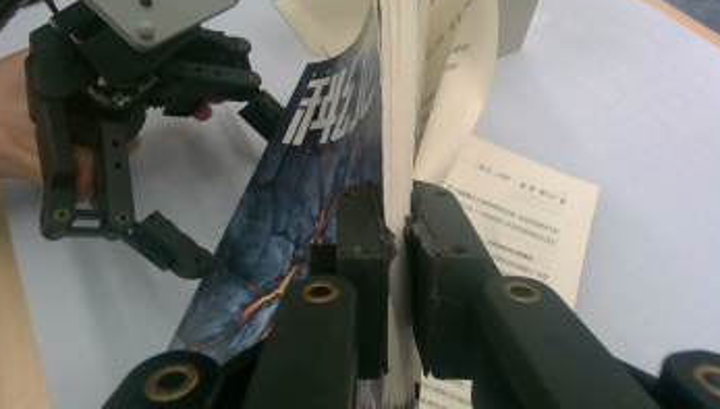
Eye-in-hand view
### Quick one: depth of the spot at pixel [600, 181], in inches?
11.3

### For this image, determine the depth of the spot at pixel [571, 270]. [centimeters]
25.7

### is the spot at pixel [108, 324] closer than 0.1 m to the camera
No

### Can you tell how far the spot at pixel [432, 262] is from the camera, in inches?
3.0

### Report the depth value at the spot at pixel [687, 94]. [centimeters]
32.2

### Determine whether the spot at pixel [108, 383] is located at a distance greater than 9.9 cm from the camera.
Yes

